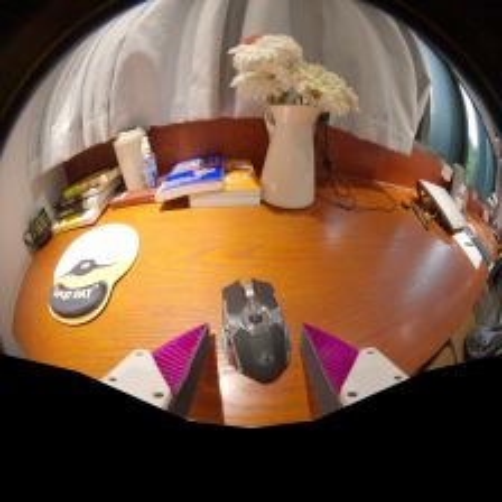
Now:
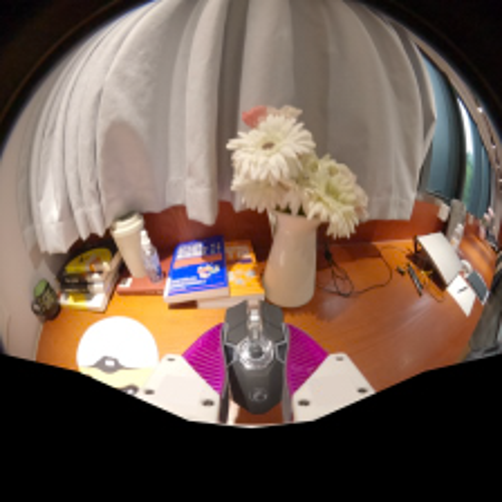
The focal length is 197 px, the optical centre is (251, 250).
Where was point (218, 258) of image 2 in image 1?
[215, 164]
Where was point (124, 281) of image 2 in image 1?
[119, 195]
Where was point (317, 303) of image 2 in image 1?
[317, 210]
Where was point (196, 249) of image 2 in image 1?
[194, 162]
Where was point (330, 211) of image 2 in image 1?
[318, 87]
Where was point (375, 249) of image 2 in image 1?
[378, 186]
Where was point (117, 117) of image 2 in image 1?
[136, 50]
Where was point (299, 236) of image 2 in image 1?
[295, 127]
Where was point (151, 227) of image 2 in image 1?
[152, 147]
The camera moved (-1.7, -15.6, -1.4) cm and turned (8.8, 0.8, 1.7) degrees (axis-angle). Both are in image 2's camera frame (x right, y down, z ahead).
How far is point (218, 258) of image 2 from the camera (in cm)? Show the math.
Match in image 1: (215, 164)
Lens distortion: too large to triangulate
Depth: about 47.7 cm
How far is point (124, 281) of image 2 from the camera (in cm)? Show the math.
Match in image 1: (119, 195)
Lens distortion: too large to triangulate
Depth: about 44.6 cm
